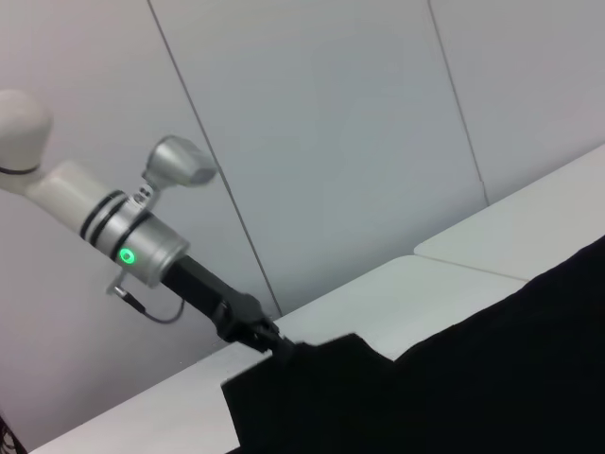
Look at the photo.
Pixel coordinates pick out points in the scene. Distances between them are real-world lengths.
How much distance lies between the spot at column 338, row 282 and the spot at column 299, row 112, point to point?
Straight line: 26.6 centimeters.
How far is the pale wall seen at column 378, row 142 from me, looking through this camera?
The camera is 86.0 centimeters from the pale wall seen at column 378, row 142.
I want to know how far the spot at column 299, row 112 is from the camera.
Somewhere near 81.4 centimeters.
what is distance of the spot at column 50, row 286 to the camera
75.6 centimeters, roughly.
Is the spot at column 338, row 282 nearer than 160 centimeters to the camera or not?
Yes.
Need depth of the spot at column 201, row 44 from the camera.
It's 75.2 centimeters away.
